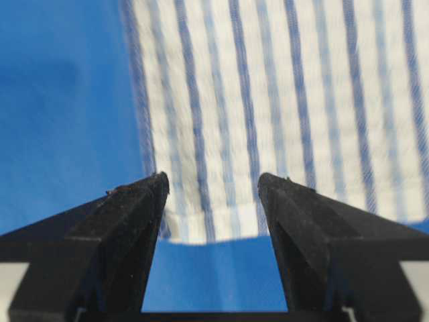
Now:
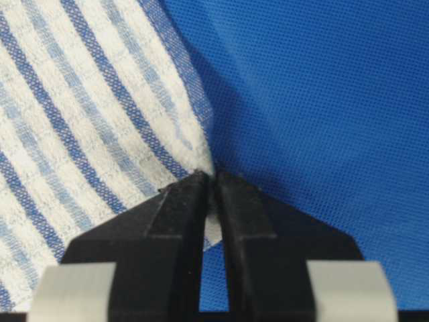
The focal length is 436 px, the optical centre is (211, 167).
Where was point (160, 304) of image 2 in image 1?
on the gripper
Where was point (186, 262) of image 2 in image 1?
on the gripper
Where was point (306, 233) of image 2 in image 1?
on the gripper
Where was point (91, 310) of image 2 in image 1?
on the gripper
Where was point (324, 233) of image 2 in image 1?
on the gripper
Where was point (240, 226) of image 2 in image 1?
on the gripper
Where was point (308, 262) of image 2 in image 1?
on the gripper
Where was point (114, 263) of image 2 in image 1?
on the gripper
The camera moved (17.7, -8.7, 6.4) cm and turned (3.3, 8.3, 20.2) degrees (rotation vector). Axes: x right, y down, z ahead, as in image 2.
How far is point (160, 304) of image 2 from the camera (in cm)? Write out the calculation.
Same point in image 1: it moves with the camera, so can't triangulate
Depth by eye ≈ 7.5 cm
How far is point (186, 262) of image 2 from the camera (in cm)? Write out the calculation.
Same point in image 1: it moves with the camera, so can't triangulate
Depth by eye ≈ 9.0 cm
